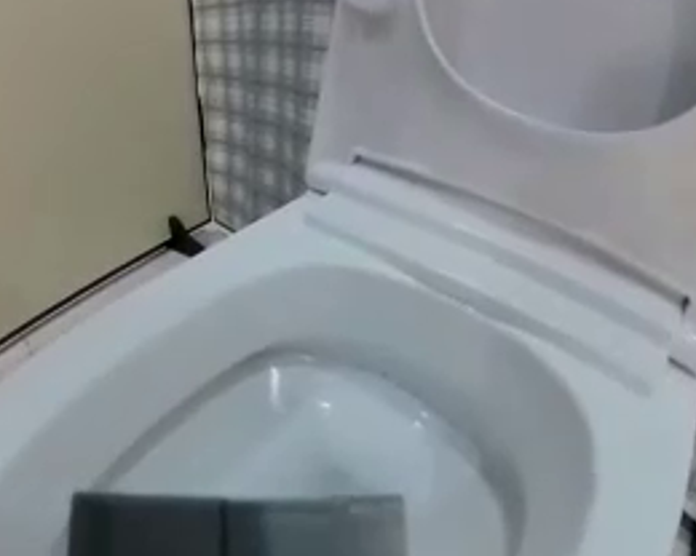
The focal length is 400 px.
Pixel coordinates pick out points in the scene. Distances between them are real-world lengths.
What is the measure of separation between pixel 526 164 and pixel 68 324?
0.934 meters

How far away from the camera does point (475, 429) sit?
0.328 metres

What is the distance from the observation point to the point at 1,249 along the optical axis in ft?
2.188

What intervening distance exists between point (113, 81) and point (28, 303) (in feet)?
1.804

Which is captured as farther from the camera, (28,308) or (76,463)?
(28,308)

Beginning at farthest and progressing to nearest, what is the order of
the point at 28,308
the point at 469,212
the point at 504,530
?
the point at 28,308
the point at 469,212
the point at 504,530

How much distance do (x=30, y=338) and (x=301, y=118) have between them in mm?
769

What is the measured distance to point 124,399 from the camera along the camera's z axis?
0.214 metres

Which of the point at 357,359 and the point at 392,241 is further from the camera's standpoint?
the point at 357,359

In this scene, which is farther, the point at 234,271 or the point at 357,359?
the point at 357,359

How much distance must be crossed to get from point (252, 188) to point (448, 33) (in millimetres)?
723

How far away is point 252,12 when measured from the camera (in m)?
0.795

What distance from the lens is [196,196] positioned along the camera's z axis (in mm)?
1139

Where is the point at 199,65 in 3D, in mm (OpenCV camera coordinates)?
(-352, -567, 989)

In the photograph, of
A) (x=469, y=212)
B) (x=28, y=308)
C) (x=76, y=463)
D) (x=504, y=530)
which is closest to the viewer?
(x=76, y=463)

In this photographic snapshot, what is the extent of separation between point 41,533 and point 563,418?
326 millimetres

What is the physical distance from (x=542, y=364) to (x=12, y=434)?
1.069ft

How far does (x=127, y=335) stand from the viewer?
22.8 centimetres

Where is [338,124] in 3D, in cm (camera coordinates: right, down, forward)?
(-0.5, -14.3, 38.6)

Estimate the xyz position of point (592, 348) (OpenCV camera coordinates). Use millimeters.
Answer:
(166, 40, 263)

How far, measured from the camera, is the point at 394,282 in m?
0.328

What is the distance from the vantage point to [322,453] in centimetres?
38.5

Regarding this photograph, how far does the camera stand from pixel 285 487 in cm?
36.1
